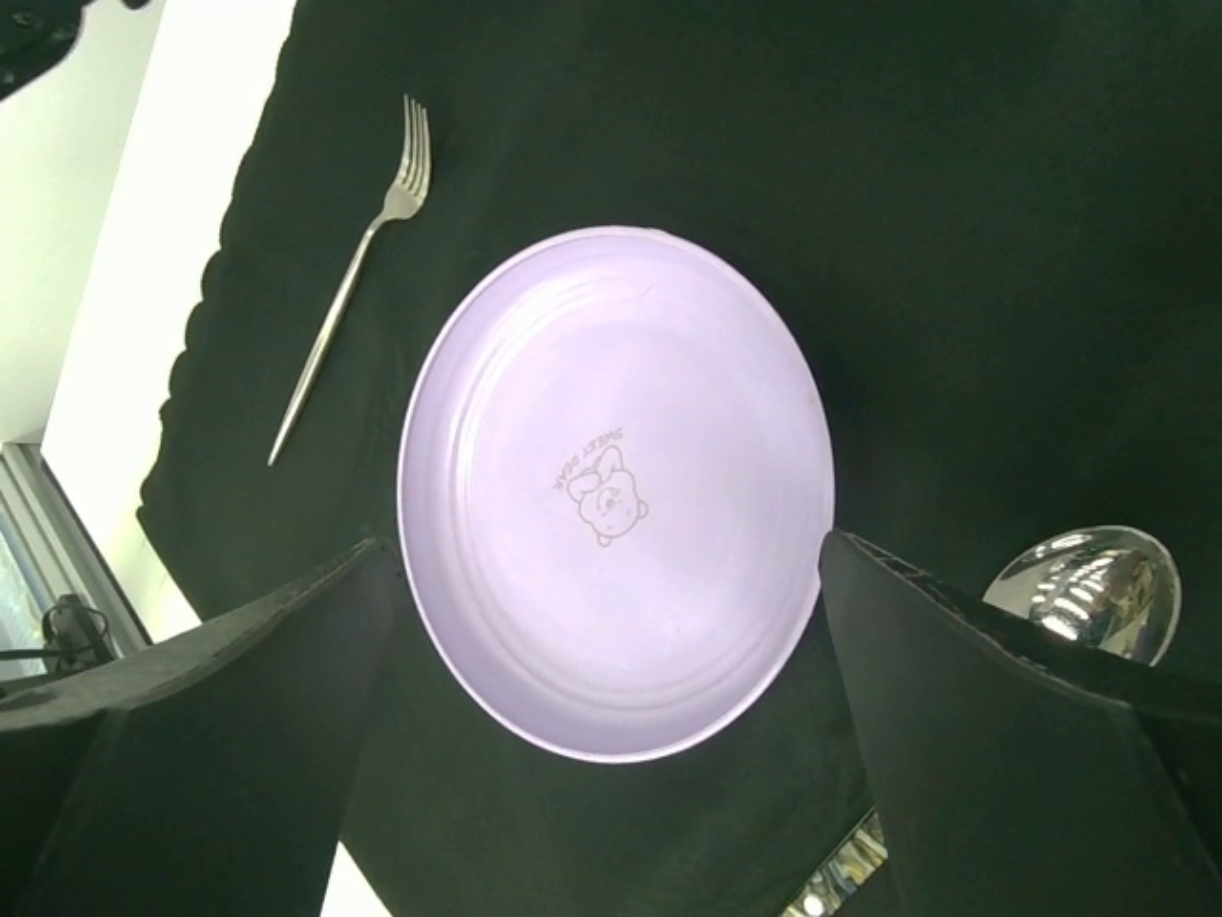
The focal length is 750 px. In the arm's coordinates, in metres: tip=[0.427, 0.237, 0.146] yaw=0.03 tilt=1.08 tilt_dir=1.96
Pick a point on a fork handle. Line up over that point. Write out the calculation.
Fork handle: at (337, 310)
Where the gripper would land: (799, 548)
Gap right in the image ≈ -0.257 m
Gap up in the image ≈ 0.126 m
Image right, in the arm's axes = (cos(yaw), sin(yaw)) = (cos(0.03), sin(0.03)) = (1.000, 0.030)
Image up, in the arm's axes = (-sin(yaw), cos(yaw)) = (-0.030, 1.000)
Move = gap right * image right + gap up * image up = -0.257 * (1.000, 0.030) + 0.126 * (-0.030, 1.000) = (-0.261, 0.118) m
Target = tip + move = (0.427, 0.237) + (-0.261, 0.118) = (0.166, 0.355) m
Length of the move = sqrt((-0.261)^2 + 0.118^2) = 0.286 m
Lined up already (within 0.02 m)? 0.286 >= 0.02, so no
